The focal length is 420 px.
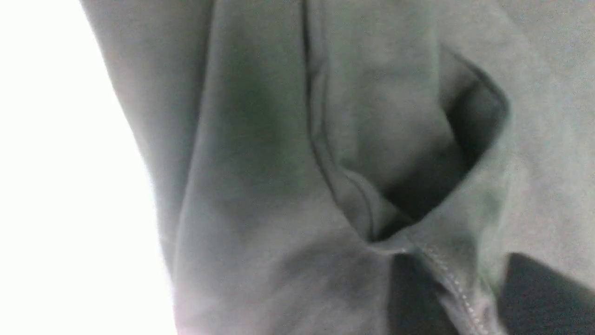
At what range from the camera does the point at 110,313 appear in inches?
6.52

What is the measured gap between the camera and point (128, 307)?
0.17 metres

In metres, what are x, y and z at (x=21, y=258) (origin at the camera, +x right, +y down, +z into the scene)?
(-0.101, 0.032, 0.155)

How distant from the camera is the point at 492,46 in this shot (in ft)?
0.60

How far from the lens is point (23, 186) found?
0.494ft

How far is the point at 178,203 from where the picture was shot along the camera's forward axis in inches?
6.19

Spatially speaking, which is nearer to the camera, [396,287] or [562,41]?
[396,287]

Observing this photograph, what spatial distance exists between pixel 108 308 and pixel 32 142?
68 mm

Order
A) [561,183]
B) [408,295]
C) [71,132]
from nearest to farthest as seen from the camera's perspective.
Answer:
1. [408,295]
2. [71,132]
3. [561,183]

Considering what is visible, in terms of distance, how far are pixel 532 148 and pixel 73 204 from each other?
0.20 meters

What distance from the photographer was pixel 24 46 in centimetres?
14.1

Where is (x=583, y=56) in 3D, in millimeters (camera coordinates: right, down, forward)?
(133, -54, 195)

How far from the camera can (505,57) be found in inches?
7.36

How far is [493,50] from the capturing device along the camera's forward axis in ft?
0.61

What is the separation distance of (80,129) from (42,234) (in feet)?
0.14

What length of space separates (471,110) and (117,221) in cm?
15.1

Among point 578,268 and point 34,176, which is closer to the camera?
point 34,176

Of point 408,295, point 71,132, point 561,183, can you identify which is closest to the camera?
point 408,295

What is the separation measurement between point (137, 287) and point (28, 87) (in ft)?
0.27

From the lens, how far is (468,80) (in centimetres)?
18.1

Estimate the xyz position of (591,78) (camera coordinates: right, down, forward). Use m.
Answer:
(0.139, -0.044, 0.198)

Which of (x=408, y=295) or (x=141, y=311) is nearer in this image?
(x=408, y=295)

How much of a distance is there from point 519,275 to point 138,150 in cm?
12.8
